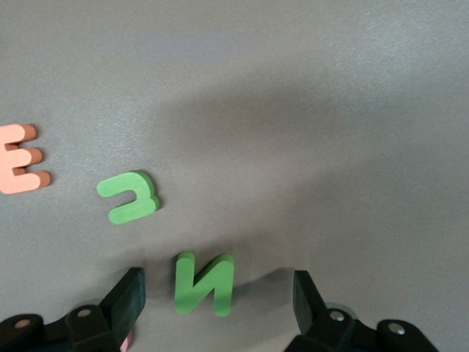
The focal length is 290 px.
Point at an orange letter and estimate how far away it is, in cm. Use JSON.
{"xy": [15, 181], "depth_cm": 13.3}
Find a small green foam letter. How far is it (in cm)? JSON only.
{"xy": [217, 275], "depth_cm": 14.6}
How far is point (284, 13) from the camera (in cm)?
13.3
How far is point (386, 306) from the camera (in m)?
0.160
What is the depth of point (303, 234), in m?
0.151
